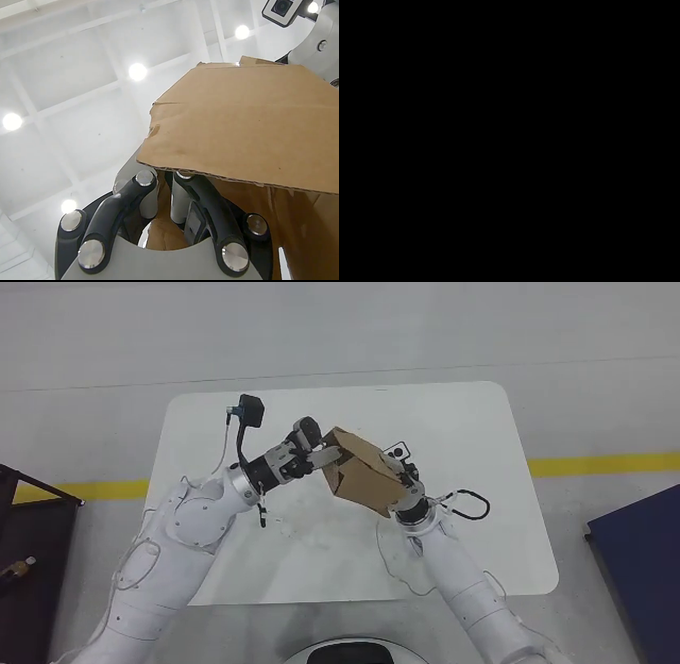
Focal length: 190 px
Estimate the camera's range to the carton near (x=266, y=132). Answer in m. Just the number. 0.08
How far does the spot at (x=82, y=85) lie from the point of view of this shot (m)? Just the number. 3.04
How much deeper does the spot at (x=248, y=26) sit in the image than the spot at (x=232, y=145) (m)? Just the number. 3.04
